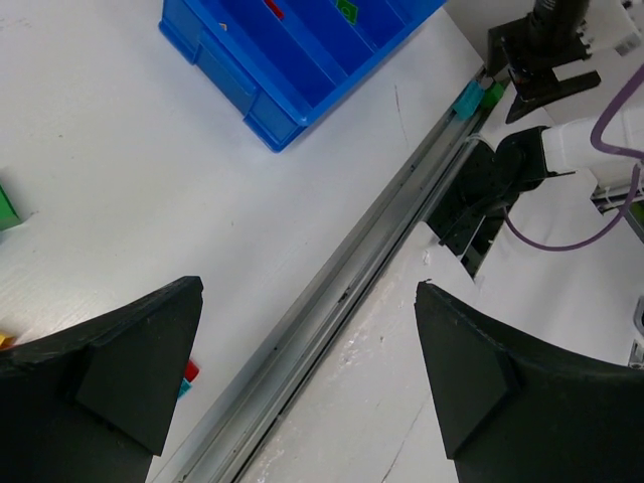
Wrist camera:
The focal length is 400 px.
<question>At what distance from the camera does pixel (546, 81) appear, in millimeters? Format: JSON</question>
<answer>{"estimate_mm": 511}</answer>
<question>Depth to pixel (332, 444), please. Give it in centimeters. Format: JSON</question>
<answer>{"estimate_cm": 42.8}</answer>
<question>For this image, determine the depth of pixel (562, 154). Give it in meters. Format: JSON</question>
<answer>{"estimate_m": 0.443}</answer>
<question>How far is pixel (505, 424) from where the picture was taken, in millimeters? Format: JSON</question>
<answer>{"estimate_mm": 76}</answer>
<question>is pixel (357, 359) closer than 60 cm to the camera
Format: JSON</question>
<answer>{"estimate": true}</answer>
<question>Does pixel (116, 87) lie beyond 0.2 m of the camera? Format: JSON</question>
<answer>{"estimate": true}</answer>
